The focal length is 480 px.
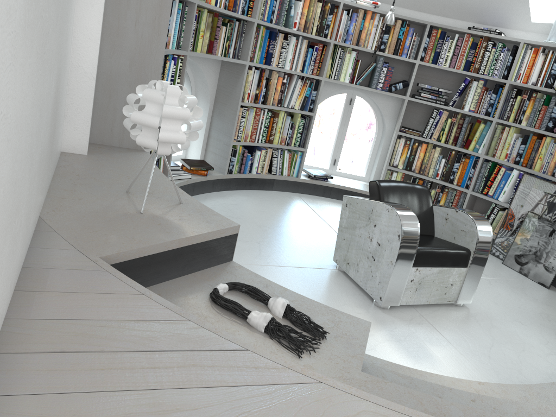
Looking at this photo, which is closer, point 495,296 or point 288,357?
point 288,357

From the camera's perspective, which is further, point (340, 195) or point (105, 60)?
point (340, 195)

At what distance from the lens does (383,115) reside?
5.54 meters

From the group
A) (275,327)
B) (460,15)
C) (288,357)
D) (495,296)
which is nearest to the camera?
(288,357)

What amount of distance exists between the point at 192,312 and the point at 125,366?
590 millimetres

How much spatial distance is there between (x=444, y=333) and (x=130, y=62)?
8.24 ft

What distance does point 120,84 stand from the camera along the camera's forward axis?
276 cm

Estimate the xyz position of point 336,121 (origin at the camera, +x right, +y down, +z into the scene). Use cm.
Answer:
(390, -481, 3184)

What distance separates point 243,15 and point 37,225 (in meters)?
3.20

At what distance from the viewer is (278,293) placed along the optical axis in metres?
1.95

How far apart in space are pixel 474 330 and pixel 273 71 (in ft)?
9.72

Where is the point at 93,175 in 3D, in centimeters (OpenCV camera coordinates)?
(-87, -9, 228)

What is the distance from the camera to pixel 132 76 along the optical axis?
9.06 ft

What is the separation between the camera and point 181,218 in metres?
2.01

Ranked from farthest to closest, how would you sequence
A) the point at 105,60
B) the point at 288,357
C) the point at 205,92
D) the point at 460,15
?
the point at 460,15
the point at 205,92
the point at 105,60
the point at 288,357

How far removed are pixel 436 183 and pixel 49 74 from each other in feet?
15.5

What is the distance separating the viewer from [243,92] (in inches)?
180

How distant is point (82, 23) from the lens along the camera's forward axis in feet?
7.73

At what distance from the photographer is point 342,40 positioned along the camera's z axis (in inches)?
194

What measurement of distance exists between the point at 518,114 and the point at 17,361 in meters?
4.83

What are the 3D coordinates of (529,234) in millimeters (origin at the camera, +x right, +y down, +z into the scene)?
(2324, 377, 4455)

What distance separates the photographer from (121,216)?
1.89m

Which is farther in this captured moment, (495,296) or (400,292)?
(495,296)
